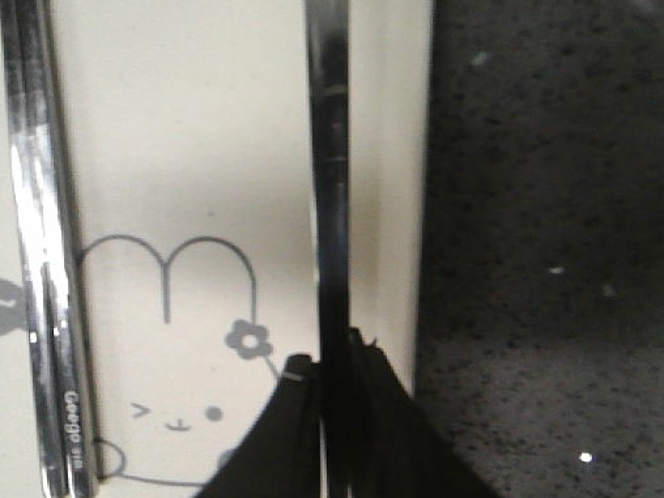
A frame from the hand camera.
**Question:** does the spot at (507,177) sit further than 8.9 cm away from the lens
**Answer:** Yes

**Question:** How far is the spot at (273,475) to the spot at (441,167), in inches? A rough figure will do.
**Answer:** 4 in

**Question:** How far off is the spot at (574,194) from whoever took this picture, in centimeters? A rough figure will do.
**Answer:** 16 cm

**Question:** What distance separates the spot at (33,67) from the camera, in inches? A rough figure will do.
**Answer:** 6 in

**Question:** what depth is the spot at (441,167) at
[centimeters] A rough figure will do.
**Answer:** 16 cm

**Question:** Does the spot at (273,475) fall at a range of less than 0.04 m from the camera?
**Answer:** No

